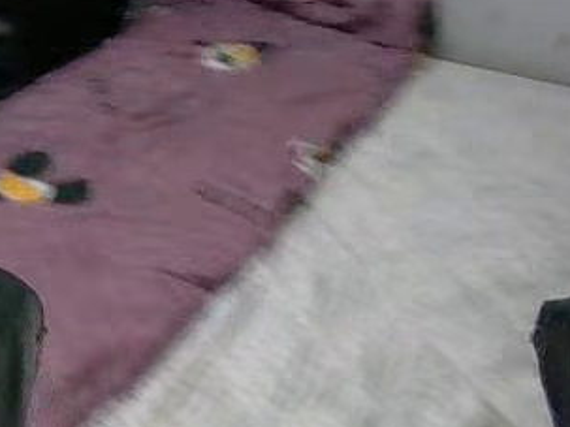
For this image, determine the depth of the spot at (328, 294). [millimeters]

749

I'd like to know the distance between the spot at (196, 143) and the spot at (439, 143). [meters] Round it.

0.34

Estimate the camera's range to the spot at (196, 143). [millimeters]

929

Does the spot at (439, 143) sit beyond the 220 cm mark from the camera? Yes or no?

No.

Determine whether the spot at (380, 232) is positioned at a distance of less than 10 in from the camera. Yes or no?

No.

